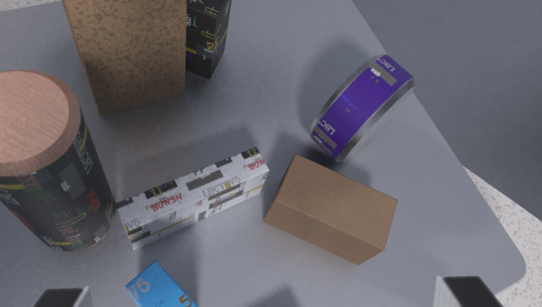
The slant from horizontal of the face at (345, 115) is 53°.
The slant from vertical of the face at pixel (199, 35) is 0°.
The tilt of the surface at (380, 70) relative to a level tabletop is 3°.
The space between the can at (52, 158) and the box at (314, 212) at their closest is 10.4 cm.
